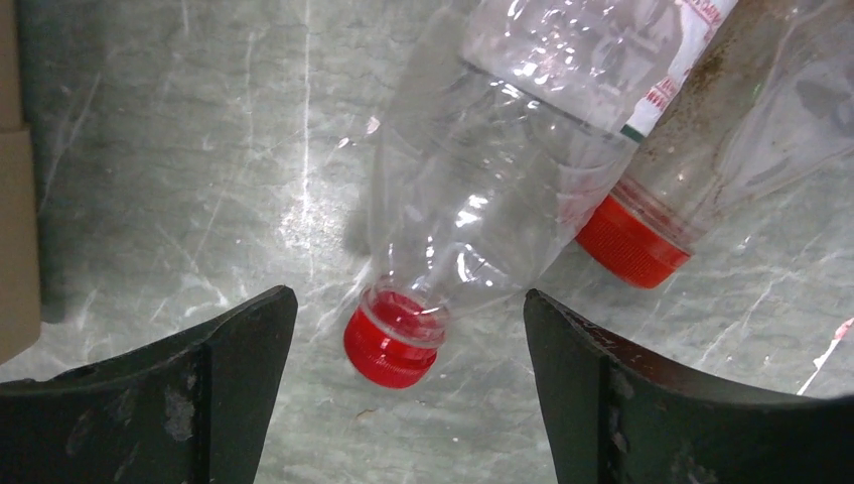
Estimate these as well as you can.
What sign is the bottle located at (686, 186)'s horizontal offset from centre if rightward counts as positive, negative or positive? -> positive
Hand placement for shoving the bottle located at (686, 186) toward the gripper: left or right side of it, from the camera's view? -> right
